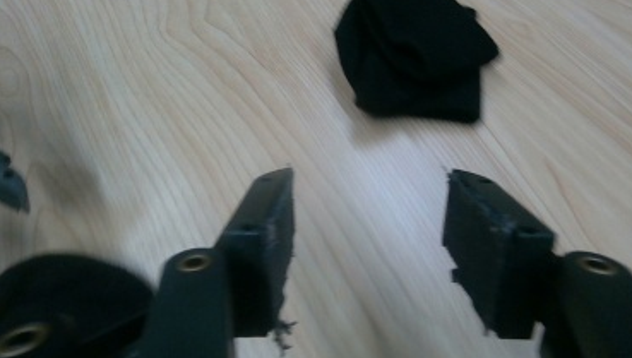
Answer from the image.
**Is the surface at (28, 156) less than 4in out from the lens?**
no

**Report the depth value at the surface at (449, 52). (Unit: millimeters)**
181mm

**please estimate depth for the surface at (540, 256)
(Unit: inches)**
3in

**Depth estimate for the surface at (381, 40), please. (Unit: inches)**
8in

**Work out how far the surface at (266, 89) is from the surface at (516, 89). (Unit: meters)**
0.14m

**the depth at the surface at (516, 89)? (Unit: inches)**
8in

